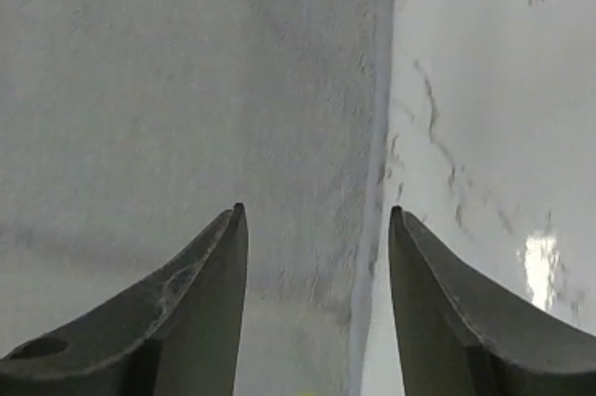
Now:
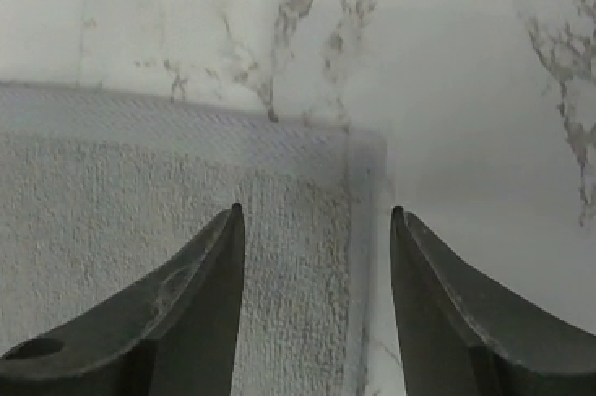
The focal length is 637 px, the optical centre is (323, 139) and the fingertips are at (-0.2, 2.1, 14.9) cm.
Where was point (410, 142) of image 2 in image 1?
out of view
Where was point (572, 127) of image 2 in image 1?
out of view
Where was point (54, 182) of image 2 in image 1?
[138, 12]
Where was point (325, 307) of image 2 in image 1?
[359, 78]
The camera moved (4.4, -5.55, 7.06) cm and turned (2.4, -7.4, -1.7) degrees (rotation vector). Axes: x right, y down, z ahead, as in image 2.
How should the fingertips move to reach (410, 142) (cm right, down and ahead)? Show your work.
Match in image 1: out of view, so can't triangulate
Estimated depth ≈ 15.9 cm
Right of the camera = (x − centre x) × depth ÷ focal length = (410 − 323) × 15.9 ÷ 637 = 2.2 cm
Down from the camera = (y − centre y) × depth ÷ focal length = (142 − 139) × 15.9 ÷ 637 = 0.1 cm
From the fingertips = (right, down, depth) − fingertips = (2.2, 0.1, 15.9) − (-0.2, 2.1, 14.9) = (2.4, -2.0, 1.0) cm
Between the fingers? no
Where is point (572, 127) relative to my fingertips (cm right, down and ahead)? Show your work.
Match in image 1: out of view, so can't triangulate
Estimated depth ≈ 14.6 cm
Right of the camera = (x − centre x) × depth ÷ focal length = (572 − 323) × 14.6 ÷ 637 = 5.7 cm
Down from the camera = (y − centre y) × depth ÷ focal length = (127 − 139) × 14.6 ÷ 637 = -0.3 cm
From the fingertips = (right, down, depth) − fingertips = (5.7, -0.3, 14.6) − (-0.2, 2.1, 14.9) = (5.9, -2.4, -0.3) cm
Between the fingers? no
